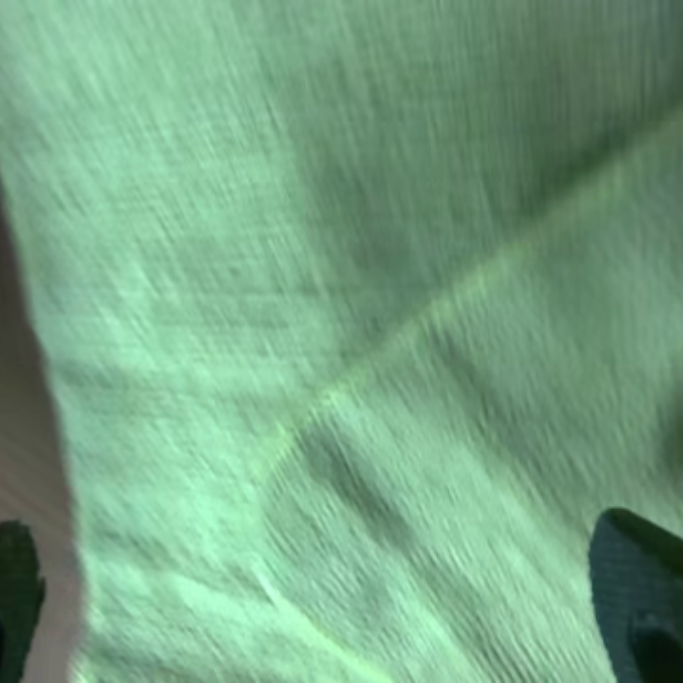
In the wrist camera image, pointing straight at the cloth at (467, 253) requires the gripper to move up.
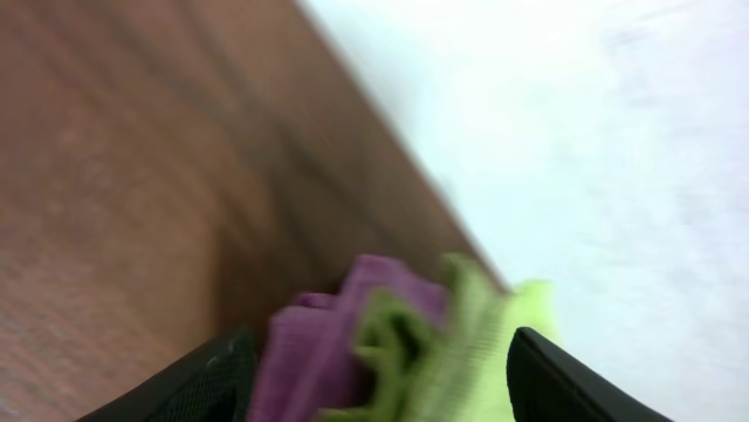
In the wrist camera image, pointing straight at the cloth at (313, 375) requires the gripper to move down.
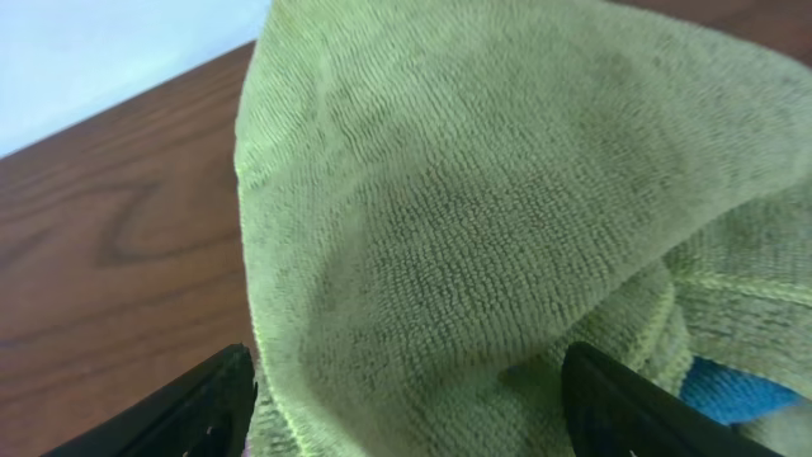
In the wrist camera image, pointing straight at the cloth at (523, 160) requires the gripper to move up.
